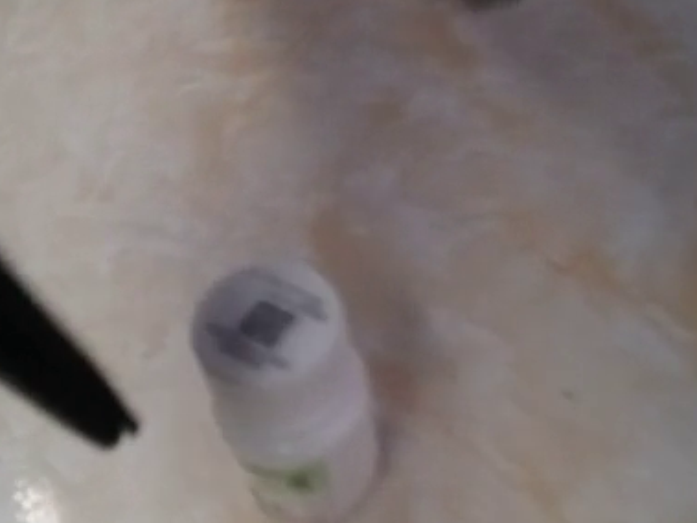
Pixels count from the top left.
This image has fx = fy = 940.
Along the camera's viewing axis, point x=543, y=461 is 18.9 centimeters out.
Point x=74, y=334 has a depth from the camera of 22.4 centimeters.
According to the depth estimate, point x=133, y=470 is 19.9 centimeters from the camera.
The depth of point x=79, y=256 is 23.9 centimeters.
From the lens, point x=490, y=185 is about 23.5 centimeters away.
